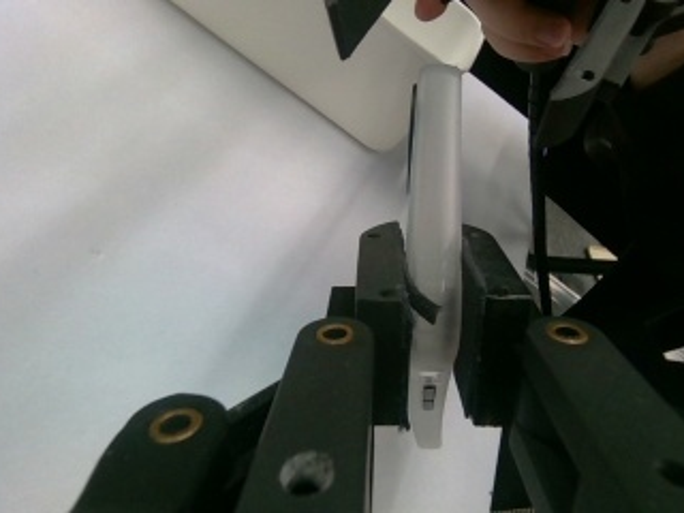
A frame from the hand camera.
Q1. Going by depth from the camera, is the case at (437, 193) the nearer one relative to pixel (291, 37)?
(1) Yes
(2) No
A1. (1) Yes

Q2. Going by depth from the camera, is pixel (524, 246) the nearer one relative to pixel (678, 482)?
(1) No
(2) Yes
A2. (1) No

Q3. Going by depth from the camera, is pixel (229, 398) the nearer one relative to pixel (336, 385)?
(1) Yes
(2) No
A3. (2) No

